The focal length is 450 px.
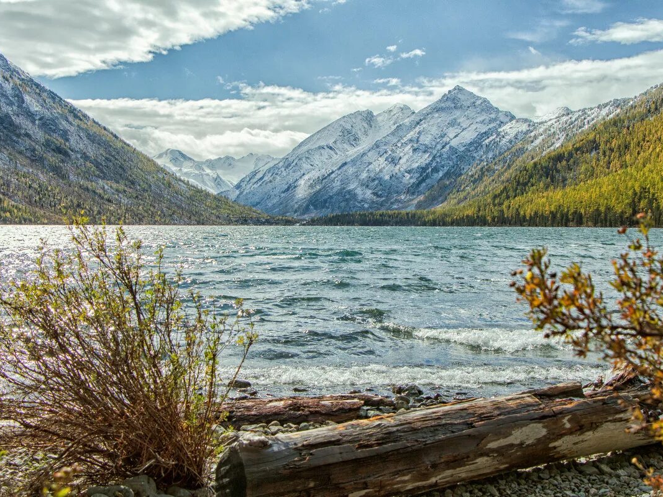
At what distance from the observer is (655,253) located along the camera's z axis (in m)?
3.09

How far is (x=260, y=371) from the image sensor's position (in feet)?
49.1

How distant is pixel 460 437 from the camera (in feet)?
20.9

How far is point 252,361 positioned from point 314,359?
2.19m

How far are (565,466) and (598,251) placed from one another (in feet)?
200

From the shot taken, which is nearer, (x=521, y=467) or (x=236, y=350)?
(x=521, y=467)

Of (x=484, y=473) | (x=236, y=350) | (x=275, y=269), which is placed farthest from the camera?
(x=275, y=269)

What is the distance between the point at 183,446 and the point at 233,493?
3.24ft

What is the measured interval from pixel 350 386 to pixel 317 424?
348 centimetres

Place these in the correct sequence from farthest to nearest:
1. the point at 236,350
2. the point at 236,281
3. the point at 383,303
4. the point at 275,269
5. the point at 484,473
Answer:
the point at 275,269, the point at 236,281, the point at 383,303, the point at 236,350, the point at 484,473

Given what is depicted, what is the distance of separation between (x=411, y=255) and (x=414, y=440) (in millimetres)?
51685

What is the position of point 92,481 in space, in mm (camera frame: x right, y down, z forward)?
(-3181, 3098, 5931)

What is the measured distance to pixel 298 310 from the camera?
77.3 feet

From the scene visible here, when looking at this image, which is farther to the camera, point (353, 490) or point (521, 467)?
point (521, 467)

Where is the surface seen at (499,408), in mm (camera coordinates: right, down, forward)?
(2545, 2432, 6822)

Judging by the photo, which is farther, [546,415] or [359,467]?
[546,415]

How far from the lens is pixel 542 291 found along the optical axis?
2.89m

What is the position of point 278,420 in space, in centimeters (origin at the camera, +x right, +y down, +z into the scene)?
(-122, 392, 1020)

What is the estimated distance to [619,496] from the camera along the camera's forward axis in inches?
257

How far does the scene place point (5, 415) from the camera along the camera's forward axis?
6142 millimetres

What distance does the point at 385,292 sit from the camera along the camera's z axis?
1132 inches

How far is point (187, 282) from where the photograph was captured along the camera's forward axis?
33060mm

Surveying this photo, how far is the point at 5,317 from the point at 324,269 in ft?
95.2
